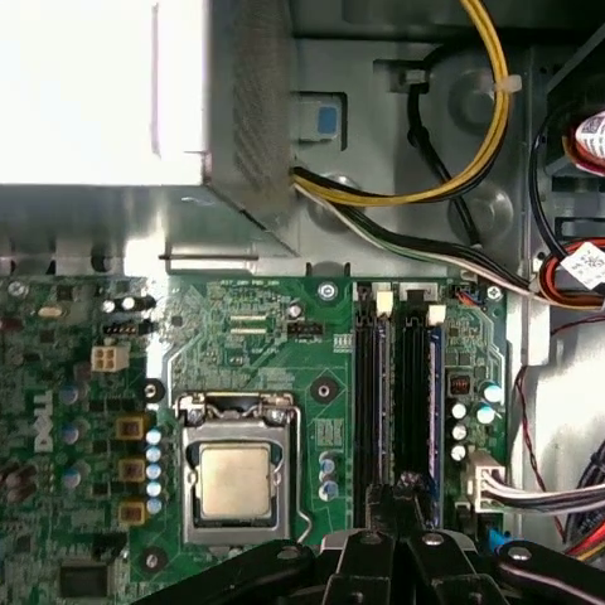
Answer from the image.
In reality, the square silver processor @ <232, 469> is three centimetres wide.
The camera is separated from the square silver processor @ <232, 469> by twenty-one centimetres.
